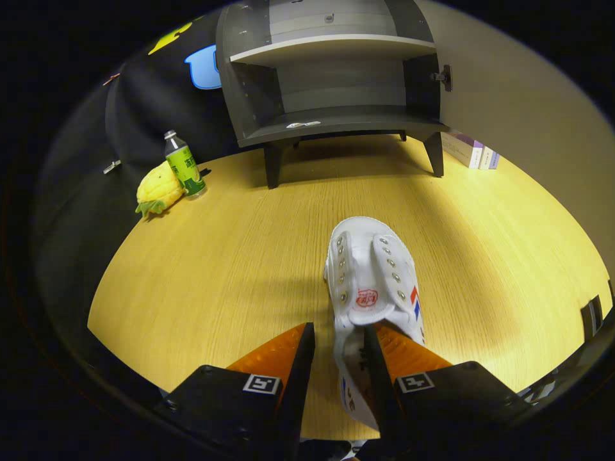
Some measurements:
**Could you tell me how far apart the point at (367, 101) and the point at (365, 83) really are? Reply in plain English.**
roughly 0.064 metres

**Could you tell me how far apart the point at (317, 247) and the point at (331, 92) really are? Reply in plain English.**
roughly 0.489 metres

**Could you tell me how far apart the point at (451, 315) and the point at (468, 213) really are? Reply in plain English.**
roughly 0.196 metres

**As seen in the photo, which lies farther from the camera: the point at (451, 315) or the point at (317, 247)? Reply in plain English.**
The more distant is the point at (317, 247).

